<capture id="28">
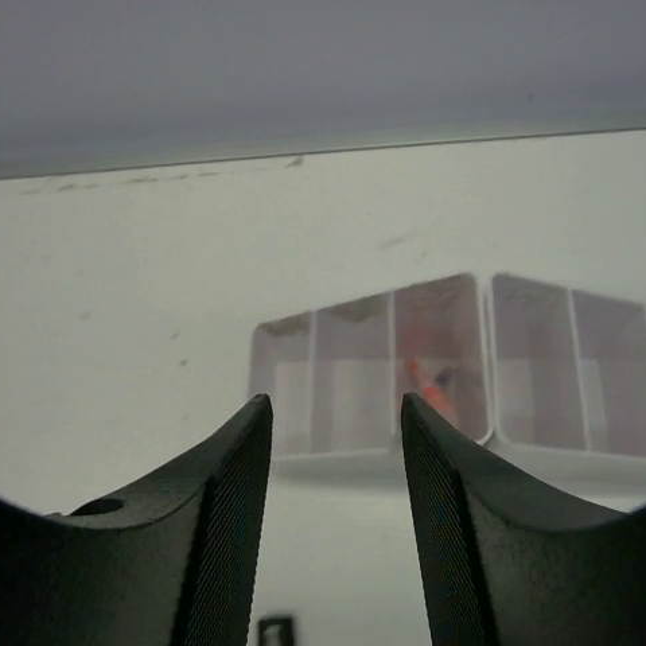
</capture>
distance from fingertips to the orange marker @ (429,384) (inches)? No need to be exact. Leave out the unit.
6
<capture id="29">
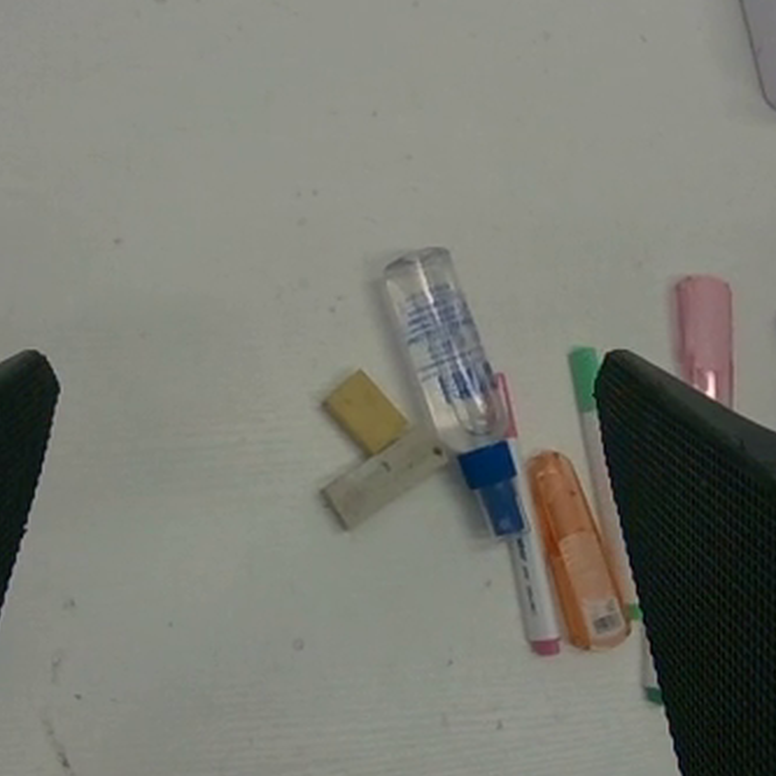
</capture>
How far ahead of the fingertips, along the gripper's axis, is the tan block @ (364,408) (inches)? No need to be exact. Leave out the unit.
5
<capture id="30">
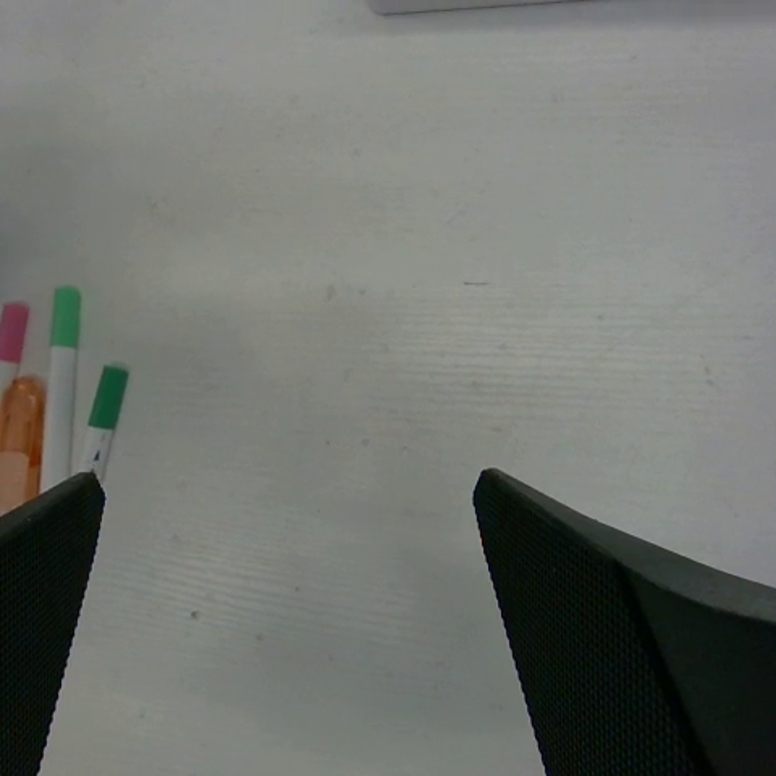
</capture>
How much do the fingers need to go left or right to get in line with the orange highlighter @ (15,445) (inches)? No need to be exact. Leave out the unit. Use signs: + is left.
5
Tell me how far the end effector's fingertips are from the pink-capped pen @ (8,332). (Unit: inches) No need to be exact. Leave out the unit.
9
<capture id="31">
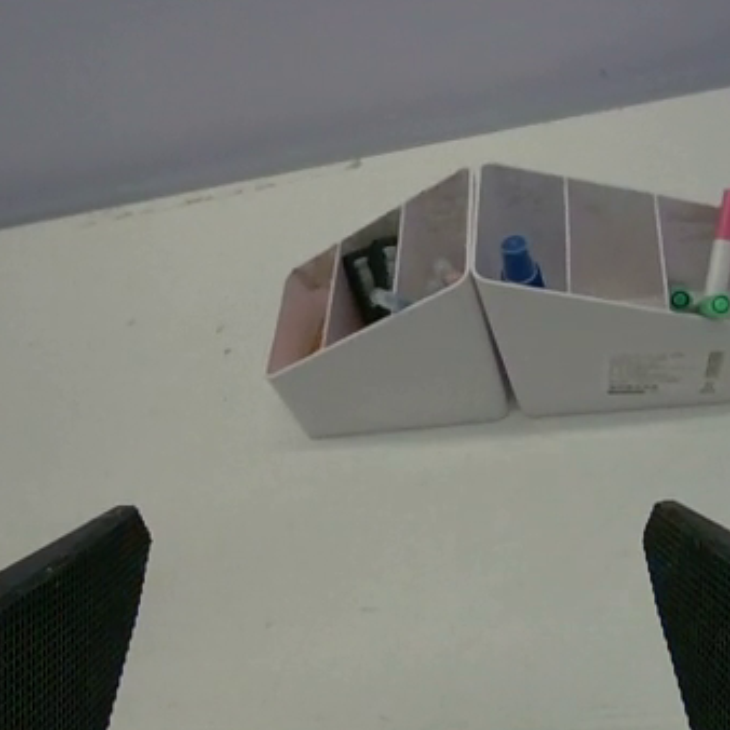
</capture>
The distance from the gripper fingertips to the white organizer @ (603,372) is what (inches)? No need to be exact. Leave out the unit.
15
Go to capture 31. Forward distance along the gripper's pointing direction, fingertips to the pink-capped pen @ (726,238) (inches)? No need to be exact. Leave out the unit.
12
